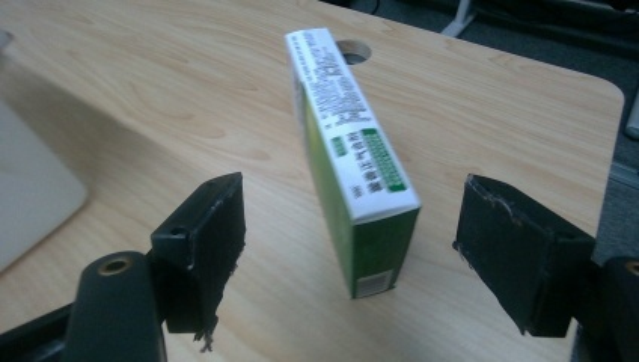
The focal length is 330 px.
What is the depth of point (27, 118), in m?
0.307
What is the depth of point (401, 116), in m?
0.288
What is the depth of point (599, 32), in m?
1.351
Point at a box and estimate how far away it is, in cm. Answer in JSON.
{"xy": [369, 199], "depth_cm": 12.5}
